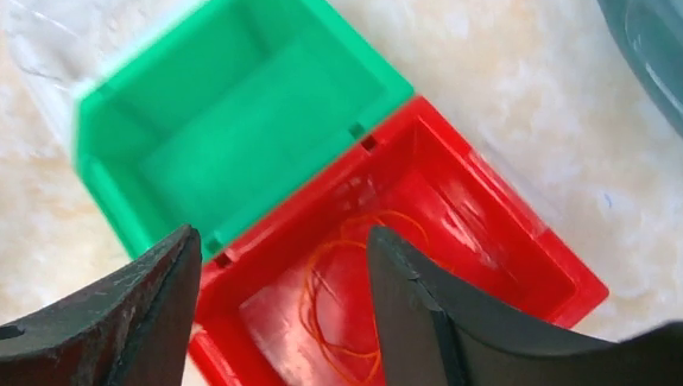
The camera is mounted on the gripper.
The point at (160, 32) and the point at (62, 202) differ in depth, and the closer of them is the point at (160, 32).
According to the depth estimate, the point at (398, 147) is 10 in from the camera.
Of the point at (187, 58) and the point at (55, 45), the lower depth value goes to the point at (187, 58).
